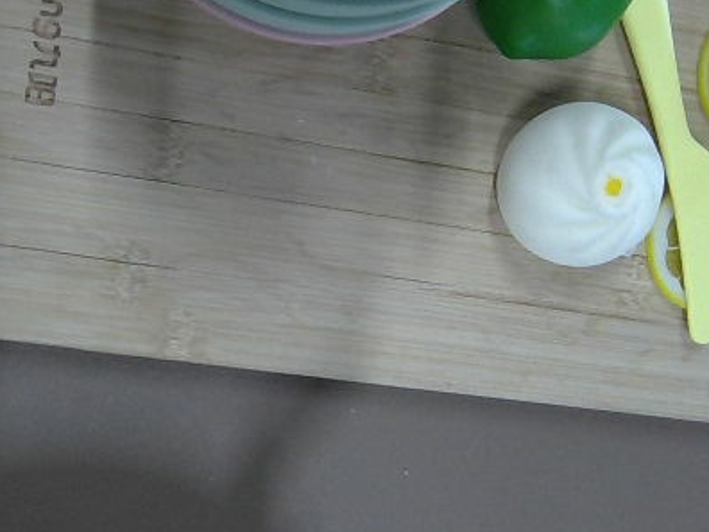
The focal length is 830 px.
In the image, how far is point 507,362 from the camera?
0.331 metres

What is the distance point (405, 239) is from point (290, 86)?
0.234ft

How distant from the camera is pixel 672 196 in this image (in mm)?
333

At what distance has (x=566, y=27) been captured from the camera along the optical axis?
0.280 metres

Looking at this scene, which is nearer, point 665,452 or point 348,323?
point 348,323

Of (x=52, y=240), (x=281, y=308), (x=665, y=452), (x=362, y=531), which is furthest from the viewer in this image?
(x=665, y=452)

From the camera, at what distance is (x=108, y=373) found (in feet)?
1.021

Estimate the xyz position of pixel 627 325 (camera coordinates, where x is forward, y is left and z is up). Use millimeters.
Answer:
(341, -108, -23)

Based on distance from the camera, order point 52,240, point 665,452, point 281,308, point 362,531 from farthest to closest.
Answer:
point 665,452 > point 362,531 > point 281,308 > point 52,240

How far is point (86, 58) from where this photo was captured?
28.3cm

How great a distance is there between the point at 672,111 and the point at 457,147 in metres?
0.085

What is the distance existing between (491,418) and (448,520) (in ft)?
0.150

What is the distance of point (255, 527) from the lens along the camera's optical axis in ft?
1.083

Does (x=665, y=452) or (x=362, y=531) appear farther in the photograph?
(x=665, y=452)

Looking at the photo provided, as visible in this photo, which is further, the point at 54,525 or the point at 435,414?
the point at 435,414

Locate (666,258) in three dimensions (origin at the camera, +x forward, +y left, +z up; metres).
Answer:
(0.338, -0.123, 0.003)

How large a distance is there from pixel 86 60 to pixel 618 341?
0.230 meters

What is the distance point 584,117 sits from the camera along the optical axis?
301mm

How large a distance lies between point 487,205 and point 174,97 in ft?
0.409

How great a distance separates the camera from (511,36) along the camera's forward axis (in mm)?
287

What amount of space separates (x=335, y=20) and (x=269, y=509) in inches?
7.81

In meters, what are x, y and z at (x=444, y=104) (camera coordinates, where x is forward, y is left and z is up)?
(0.314, -0.034, 0.061)

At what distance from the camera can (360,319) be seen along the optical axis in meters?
0.315
